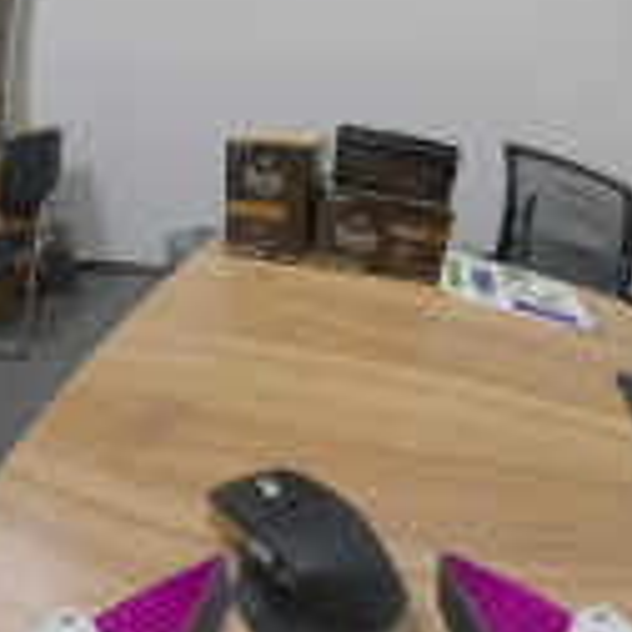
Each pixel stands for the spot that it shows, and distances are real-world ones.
How far apart, point to point, are the spot at 599,168 and the spot at 614,549? Answer in a sentence.
The vector from the spot at 599,168 to the spot at 614,549 has a length of 1.663 m.

Relative to the camera, is the spot at 539,137 farther off than the spot at 614,549? Write 1 for yes and 0 for no.
1

Give me the direct distance from the spot at 343,107 to the spot at 539,137. Answer in a sentence.
The segment joining the spot at 343,107 and the spot at 539,137 has a length of 0.738 m.

How much depth separates the spot at 283,609 from the spot at 343,107? Answer in a sentence.
The range offset of the spot at 343,107 beyond the spot at 283,609 is 1.363 m.

Camera-to-spot at 213,499 range? Answer in a sentence.
The distance from the camera to the spot at 213,499 comes out to 0.221 m.

what depth is the spot at 599,168 at
Answer in a sentence.
The picture puts the spot at 599,168 at a depth of 1.386 m.

I'd like the distance from the camera to the spot at 112,589. Answer in a sentence.
From the viewpoint of this photo, the spot at 112,589 is 0.182 m away.

